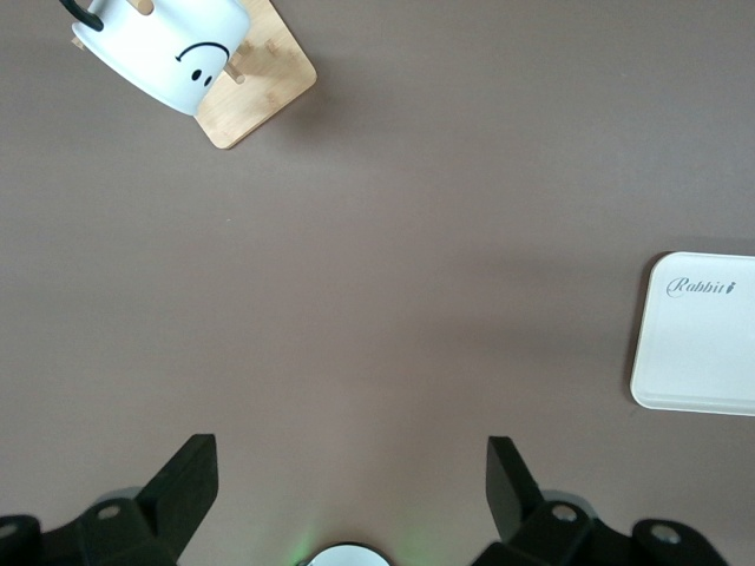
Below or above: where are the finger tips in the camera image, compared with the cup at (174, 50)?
The finger tips appear below the cup at (174, 50) in the camera image.
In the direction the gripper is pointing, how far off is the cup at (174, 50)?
16.5 centimeters in the pointing direction.
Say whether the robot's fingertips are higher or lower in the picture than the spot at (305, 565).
In the picture, the robot's fingertips appear higher than the spot at (305, 565).
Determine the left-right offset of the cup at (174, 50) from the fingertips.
Maybe 13.2 centimeters to the left.
